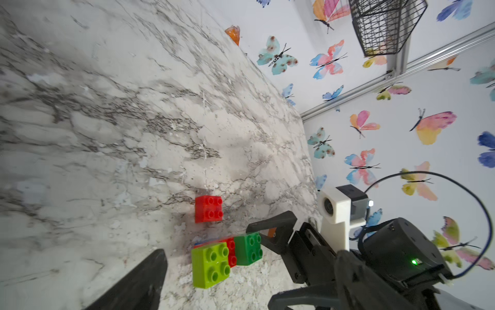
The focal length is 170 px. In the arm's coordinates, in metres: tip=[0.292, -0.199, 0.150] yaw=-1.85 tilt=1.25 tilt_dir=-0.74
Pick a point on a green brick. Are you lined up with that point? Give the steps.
Green brick: at (210, 256)
Where the gripper would land if it went straight down: (134, 263)
Gap right in the image ≈ 0.040 m
Gap up in the image ≈ 0.005 m
Image right, in the arm's axes = (cos(yaw), sin(yaw)) = (cos(-1.85), sin(-1.85)) = (-0.276, -0.961)
Image up, in the arm's axes = (-sin(yaw), cos(yaw)) = (0.961, -0.276)
Move = gap right × image right + gap up × image up = 0.040 × (-0.276, -0.961) + 0.005 × (0.961, -0.276) = (-0.006, -0.040) m
New position = tip + move = (0.292, -0.199) + (-0.006, -0.040) = (0.286, -0.239) m
Distance to move = √((-0.006)² + (-0.040)²) = 0.040 m
Lined up (within 0.02 m)? 0.040 ≥ 0.02, so no
